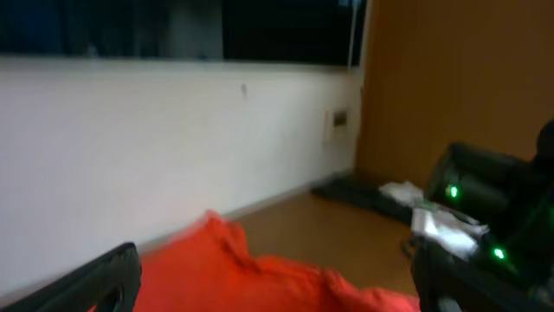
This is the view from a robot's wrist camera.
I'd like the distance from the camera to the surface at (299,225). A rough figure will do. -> Depth: 72 centimeters.
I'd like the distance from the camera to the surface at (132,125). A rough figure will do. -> Depth: 54 centimeters.
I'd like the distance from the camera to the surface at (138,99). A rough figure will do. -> Depth: 54 centimeters.
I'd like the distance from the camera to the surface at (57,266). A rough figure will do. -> Depth: 52 centimeters.
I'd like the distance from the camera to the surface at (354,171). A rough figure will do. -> Depth: 114 centimeters.
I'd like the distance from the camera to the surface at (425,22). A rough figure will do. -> Depth: 87 centimeters.
